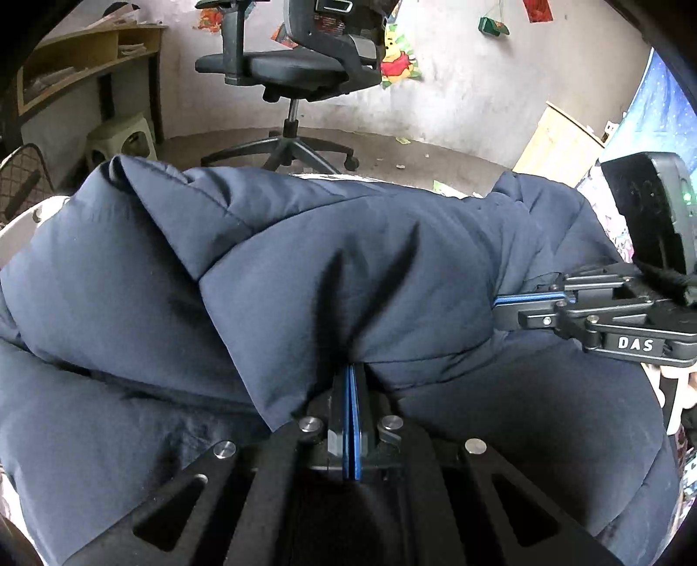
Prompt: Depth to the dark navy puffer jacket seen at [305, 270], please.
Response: 0.094 metres.

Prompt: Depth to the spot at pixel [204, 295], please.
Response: 0.093 metres.

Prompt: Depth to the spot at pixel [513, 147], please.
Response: 1.708 metres.

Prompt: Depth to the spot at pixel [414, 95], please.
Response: 1.263 metres.

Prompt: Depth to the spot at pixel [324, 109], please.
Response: 1.249 metres.

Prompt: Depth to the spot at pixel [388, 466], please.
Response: 0.063 metres.

